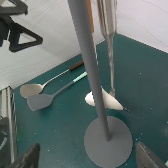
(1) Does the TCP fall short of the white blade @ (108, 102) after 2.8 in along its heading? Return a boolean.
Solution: true
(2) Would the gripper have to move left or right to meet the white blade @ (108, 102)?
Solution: right
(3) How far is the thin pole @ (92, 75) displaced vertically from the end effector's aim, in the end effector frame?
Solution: up 0.7 in
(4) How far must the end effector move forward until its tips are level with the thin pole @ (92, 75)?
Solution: approx. 4.0 in
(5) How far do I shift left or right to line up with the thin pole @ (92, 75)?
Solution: right 0.3 in
